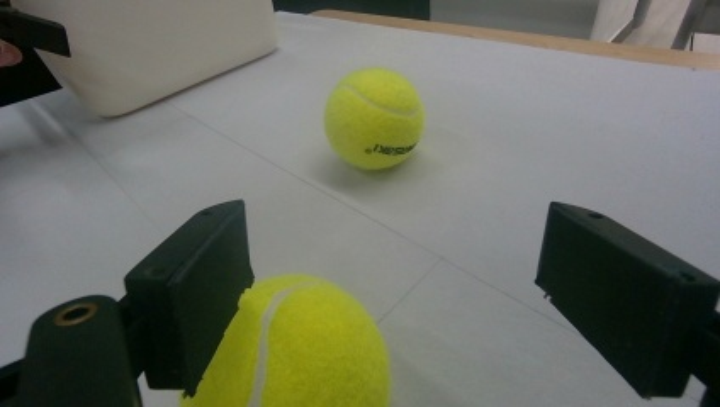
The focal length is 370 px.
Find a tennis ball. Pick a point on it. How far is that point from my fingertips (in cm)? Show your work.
Where the fingertips would meet: at (388, 224), depth ≈ 11.2 cm
Tennis ball: at (374, 107), depth ≈ 21.7 cm
Forward = object depth - fingertip depth = 21.7 - 11.2 = 10.5 cm
Right of the fingertips ≈ 0.0 cm
Down from the fingertips ≈ -6.3 cm
Straight-line distance = √(forward² + right² + down²) = √(10.5² + 0.0² + (-6.3)²) = 12.2 cm
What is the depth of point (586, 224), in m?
0.083
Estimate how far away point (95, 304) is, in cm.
6.2
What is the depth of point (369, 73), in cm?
22.7
